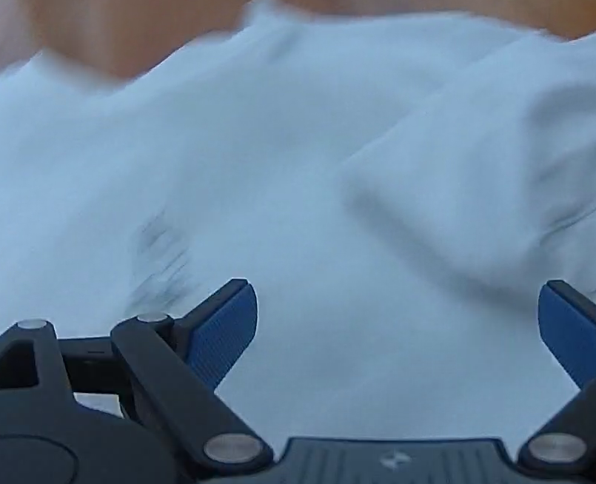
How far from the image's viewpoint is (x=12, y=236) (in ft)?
0.776

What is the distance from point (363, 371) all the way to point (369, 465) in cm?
12.7

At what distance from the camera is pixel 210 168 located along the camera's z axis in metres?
0.250

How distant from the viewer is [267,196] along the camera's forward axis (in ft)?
0.780

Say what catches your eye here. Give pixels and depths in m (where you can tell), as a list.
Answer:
- sleeve [542,140]
- long-sleeved shirt [253,177]: 0.246 m

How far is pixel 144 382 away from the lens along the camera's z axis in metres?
0.084

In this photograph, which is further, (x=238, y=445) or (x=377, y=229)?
(x=377, y=229)

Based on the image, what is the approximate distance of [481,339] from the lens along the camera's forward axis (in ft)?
0.627

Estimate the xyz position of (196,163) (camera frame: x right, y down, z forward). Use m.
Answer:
(-0.047, -0.034, 0.253)

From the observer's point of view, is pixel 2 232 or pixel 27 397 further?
pixel 2 232

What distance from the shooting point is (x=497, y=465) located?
6.1 cm

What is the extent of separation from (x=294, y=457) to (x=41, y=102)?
0.284 m

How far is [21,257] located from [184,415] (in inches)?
7.33

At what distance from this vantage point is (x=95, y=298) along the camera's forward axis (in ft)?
0.703

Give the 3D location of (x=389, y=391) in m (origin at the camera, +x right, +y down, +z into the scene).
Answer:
(0.030, 0.051, 0.184)

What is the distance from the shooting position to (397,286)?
207mm

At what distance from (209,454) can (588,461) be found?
0.047 metres
